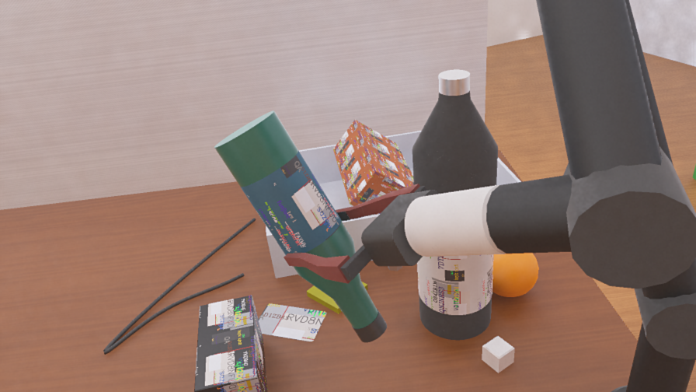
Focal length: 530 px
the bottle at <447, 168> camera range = 21in
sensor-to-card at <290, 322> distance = 27in
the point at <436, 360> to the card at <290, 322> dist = 8in
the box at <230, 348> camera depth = 22in
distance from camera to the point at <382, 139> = 36in
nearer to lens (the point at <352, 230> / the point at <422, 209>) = The point at <422, 209>
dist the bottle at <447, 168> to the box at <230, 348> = 12in
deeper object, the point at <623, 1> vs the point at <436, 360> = The point at <436, 360>
